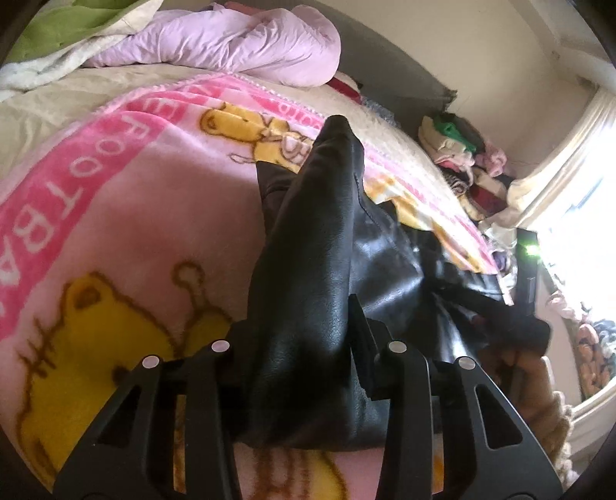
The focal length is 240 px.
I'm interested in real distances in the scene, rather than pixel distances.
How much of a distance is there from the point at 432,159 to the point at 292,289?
1756 millimetres

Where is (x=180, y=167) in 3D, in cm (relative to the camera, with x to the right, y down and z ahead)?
(-12.1, -7.4, 19.4)

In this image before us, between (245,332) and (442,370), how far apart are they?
2.94 inches

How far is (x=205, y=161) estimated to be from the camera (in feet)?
0.727

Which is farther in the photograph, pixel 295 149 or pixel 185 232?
pixel 295 149

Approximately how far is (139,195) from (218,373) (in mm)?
160

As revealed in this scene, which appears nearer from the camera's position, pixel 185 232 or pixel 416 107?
pixel 185 232

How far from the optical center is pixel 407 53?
141.6cm

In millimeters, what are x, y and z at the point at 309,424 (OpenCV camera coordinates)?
(1, 66, 69)

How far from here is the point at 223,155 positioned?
24.7cm

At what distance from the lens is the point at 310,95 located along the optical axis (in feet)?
2.605

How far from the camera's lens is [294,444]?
2.57 inches

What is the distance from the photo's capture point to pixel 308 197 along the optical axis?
0.408 feet

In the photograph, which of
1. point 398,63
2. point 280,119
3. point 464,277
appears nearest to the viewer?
point 464,277

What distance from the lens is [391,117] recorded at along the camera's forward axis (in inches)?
61.98

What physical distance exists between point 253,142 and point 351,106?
1074 mm

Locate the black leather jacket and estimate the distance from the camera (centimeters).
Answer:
(319, 245), 10.6 centimeters

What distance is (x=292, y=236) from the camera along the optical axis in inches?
4.27
